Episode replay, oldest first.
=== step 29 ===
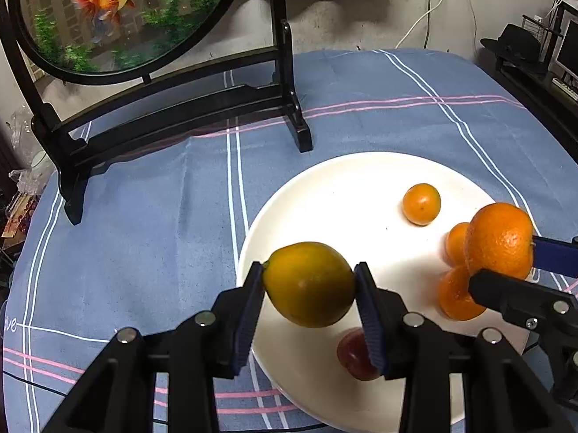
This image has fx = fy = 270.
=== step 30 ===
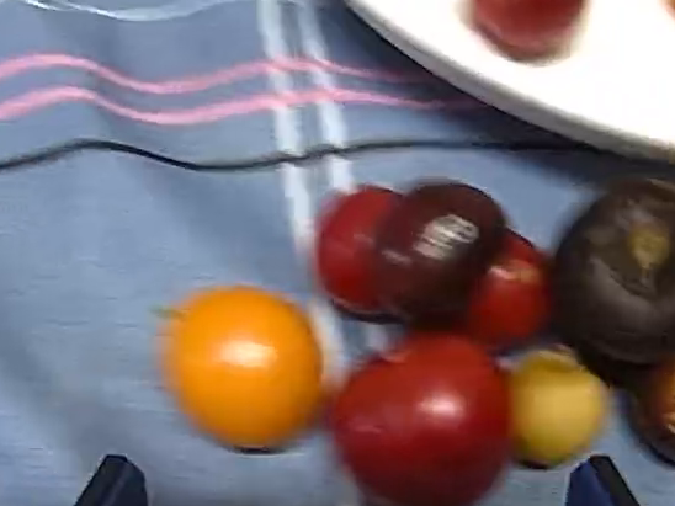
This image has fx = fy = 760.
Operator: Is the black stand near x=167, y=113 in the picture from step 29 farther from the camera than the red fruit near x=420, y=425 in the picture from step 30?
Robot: Yep.
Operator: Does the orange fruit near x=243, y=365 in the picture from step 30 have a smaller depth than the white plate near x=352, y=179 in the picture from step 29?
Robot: Yep.
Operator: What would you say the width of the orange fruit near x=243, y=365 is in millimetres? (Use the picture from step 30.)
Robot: 37mm.
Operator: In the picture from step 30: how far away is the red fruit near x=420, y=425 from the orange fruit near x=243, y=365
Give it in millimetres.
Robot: 40mm.
